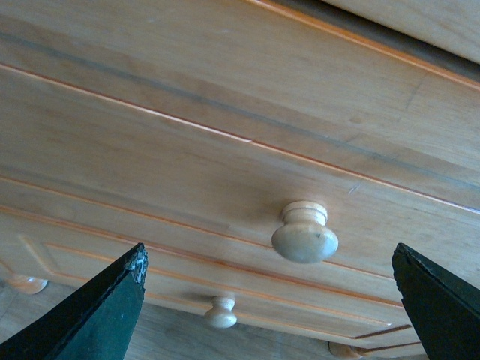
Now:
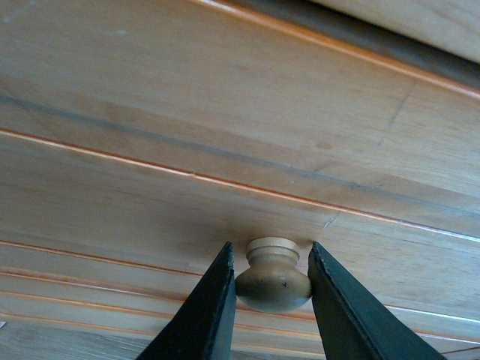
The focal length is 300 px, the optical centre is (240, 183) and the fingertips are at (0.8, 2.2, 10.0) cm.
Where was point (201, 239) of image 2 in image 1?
[245, 201]
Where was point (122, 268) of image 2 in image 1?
[170, 228]
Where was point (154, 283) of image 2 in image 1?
[193, 245]
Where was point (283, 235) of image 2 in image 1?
[314, 199]
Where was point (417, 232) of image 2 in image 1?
[425, 201]
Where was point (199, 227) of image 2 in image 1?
[246, 189]
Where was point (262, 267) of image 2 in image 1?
[299, 223]
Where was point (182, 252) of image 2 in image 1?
[227, 213]
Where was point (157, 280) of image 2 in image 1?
[197, 242]
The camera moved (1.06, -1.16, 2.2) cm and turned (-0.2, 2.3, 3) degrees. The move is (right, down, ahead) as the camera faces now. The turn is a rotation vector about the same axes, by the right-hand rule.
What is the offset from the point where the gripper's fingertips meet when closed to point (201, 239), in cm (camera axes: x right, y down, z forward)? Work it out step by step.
Match in image 1: (245, 201)
Lens distortion: small
Without the rotation = (245, 201) rotated by (0.2, -2.3, -3) degrees = (234, 200)
Disparity in y = 200 − 239 = -39 px
Pixels from centre = 200 − 183 = 17 px
Depth = (focal length × move down − pixels from centre × move ahead) ÷ disparity = (300 × (-1.16) − 17 × 2.2) ÷ (-39) = (-348 − 37.4) ÷ (-39) = -385.4 ÷ (-39) = 9.9 cm
Right of the camera = (x − centre x) × depth ÷ focal length = (201 − 240) × 9.9 ÷ 300 = -1.3 cm
Down from the camera = (y − centre y) × depth ÷ focal length = (239 − 183) × 9.9 ÷ 300 = 1.8 cm
Offset = (right, down, depth) − fingertips = (-1.3, 1.8, 9.9) − (0.8, 2.2, 10.0) = (-2.1, -0.4, -0.1) cm
Would the fingertips close on that exact spot? maybe
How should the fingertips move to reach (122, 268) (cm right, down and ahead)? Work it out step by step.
Match in image 1: (170, 228)
Lens distortion: small
Without the rotation = (170, 228) rotated by (0.2, -2.3, -3) degrees = (160, 231)
Disparity in x = 160 − 122 = 38 px
Pixels from centre = 160 − 240 = -80 px
Depth = (focal length × move right − pixels from centre × move ahead) ÷ disparity = (300 × 1.06 − (-80) × 2.2) ÷ 38 = (318 − (-176)) ÷ 38 = 494 ÷ 38 = 13.0 cm
Right of the camera = (x − centre x) × depth ÷ focal length = (122 − 240) × 13.0 ÷ 300 = -5.1 cm
Down from the camera = (y − centre y) × depth ÷ focal length = (268 − 183) × 13.0 ÷ 300 = 3.7 cm
Offset = (right, down, depth) − fingertips = (-5.1, 3.7, 13.0) − (0.8, 2.2, 10.0) = (-5.9, 1.5, 3.0) cm
Would the fingertips close on that exact spot? no
